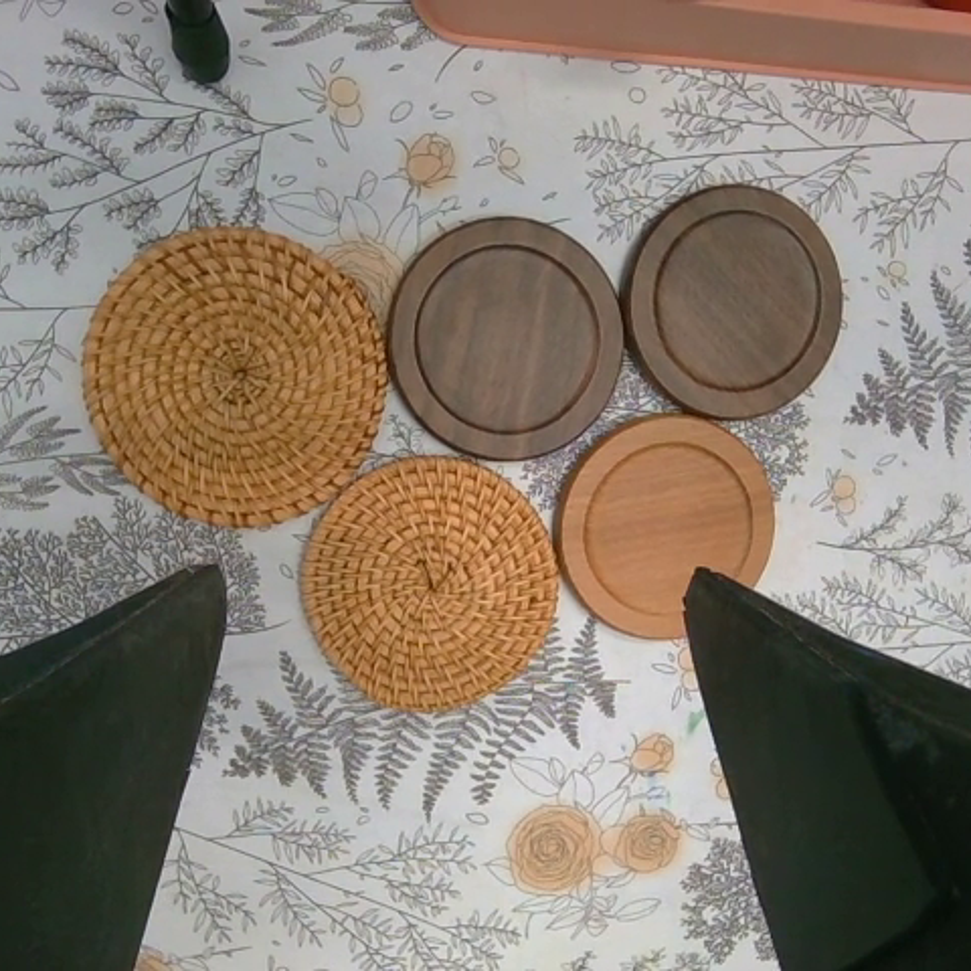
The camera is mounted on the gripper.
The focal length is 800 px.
Query: Would turning the camera left swing it away from or toward the tan wooden coaster seen at (670, 496)?
Result: away from
Query: Between saying the tan wooden coaster seen at (670, 496) is on the photo's right and saying it is on the photo's left, which is accurate, the second or the first?
Result: the first
